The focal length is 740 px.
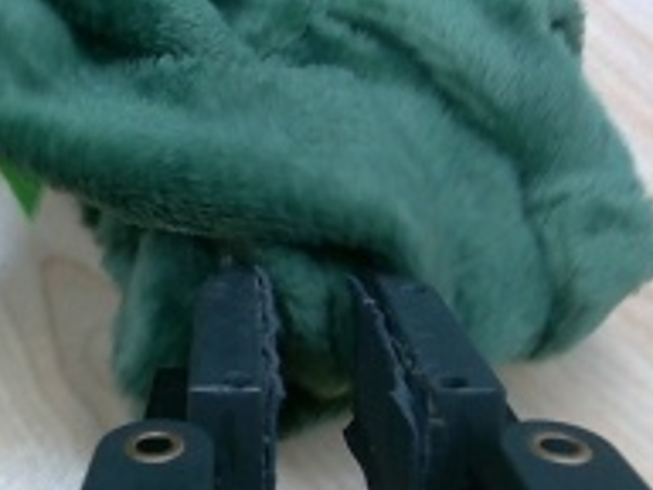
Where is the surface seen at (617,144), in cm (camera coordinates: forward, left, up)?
(13.7, -5.1, 1.8)

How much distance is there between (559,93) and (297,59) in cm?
4.3

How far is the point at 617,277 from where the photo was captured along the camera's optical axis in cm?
12.8

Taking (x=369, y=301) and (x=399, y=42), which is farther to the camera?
(x=399, y=42)

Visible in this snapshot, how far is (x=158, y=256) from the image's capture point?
0.347 feet

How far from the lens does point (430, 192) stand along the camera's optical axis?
4.47 inches

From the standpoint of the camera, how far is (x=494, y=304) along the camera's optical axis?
11.8 centimetres

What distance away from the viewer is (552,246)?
0.405ft

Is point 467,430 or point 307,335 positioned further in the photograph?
point 307,335

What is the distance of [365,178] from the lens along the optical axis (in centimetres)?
10.0

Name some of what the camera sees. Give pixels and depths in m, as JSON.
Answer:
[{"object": "cloth", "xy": [290, 93], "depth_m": 0.103}]

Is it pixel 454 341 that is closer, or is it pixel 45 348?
pixel 454 341

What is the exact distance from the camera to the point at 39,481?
4.89 inches

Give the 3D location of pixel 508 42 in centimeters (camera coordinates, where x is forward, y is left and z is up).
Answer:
(12.8, -3.0, 3.3)

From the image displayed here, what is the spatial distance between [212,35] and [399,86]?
31 millimetres

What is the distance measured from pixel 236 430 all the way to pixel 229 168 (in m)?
0.04

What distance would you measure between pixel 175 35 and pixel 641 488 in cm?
7.8

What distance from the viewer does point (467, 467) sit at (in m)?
0.07
